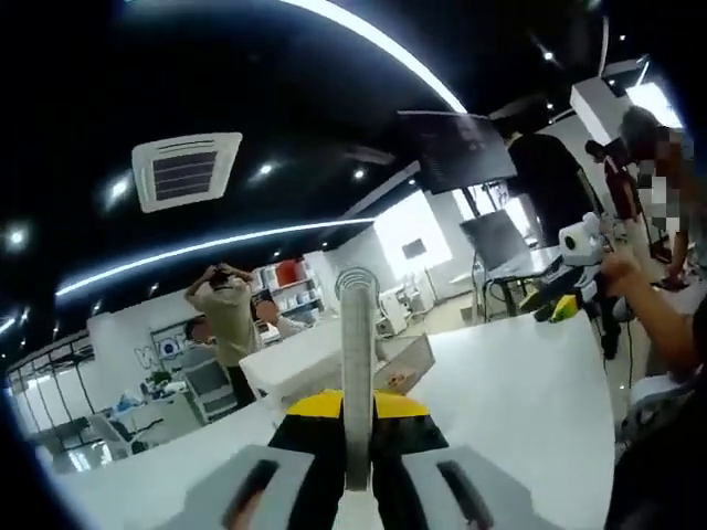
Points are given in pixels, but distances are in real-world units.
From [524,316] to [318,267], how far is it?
5.597m

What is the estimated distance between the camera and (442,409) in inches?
16.16

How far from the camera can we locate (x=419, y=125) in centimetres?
69.6

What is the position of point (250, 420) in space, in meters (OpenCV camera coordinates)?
(-0.395, 0.515, 0.680)

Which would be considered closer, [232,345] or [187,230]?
[232,345]

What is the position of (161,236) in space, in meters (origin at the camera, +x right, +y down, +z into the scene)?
(-2.882, -0.638, 2.492)

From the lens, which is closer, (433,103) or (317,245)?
(433,103)

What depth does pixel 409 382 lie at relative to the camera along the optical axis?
299 mm

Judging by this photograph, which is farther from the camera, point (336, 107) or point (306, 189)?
point (306, 189)

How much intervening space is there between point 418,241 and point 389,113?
9.710 feet

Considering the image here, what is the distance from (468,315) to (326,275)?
385.7 cm

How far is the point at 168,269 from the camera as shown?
11.061 feet

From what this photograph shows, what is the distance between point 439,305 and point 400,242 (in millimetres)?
1659

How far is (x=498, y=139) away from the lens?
814 mm

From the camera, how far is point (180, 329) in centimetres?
365.3

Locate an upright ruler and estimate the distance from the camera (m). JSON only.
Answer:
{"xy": [355, 364], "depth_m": 0.074}

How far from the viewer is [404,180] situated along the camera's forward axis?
172.61 inches

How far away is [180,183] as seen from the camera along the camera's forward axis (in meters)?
1.452
